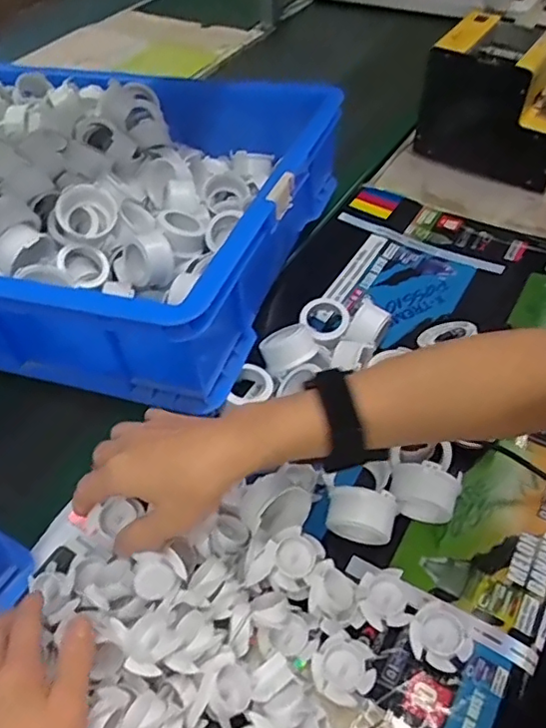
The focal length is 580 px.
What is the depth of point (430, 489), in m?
0.423
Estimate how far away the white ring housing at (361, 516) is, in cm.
42.8
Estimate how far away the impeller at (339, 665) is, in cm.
38.2
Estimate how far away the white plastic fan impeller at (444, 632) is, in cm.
39.2
